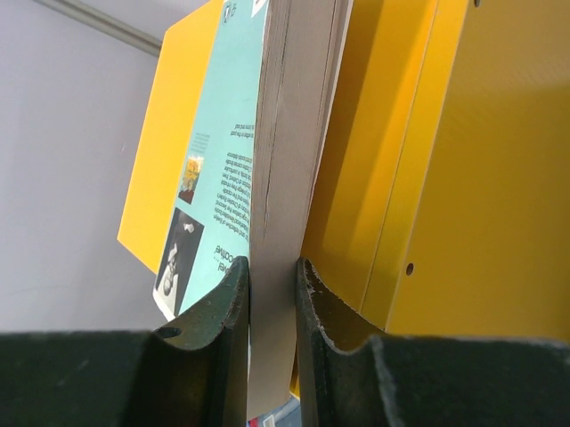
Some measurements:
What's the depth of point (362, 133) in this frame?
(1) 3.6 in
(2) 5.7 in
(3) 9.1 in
2
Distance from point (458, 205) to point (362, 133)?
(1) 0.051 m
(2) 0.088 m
1
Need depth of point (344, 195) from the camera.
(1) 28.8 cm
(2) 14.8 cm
2
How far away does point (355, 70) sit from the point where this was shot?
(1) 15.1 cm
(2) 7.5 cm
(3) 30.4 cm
1
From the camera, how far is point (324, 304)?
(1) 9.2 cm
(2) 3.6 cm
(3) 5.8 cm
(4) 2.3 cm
1
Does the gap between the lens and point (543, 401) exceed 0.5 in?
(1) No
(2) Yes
2
